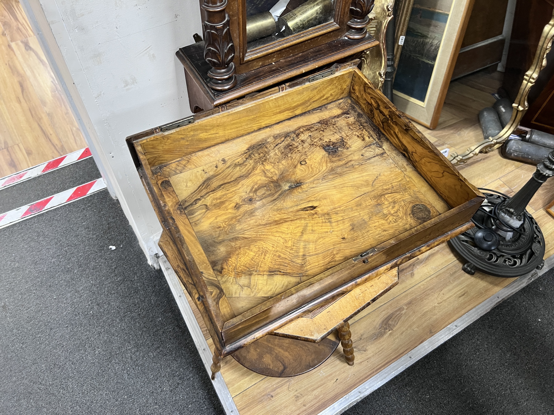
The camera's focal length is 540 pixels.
The distance from the camera to the cast iron lamp base located at [503, 247] exceeds that to the metal latch located at [177, 124] by 2 feet.
From the lens, the olive wood box is about 4 feet away.
The estimated distance from the cast iron lamp base located at [503, 247] to the olive wood box located at [296, 201] is 3 feet.
Along the camera's viewing axis, the surface at [485, 54] is 8 feet out.
The surface at [431, 28] lies at roughly 6 feet from the camera.
The camera's distance to the surface at [138, 61] comes out to 4 feet.
Measured from the camera, the surface at [290, 278] is 3 feet away.
The 3D distance between the surface at [431, 28] and the surface at [138, 61] comes to 4 feet.
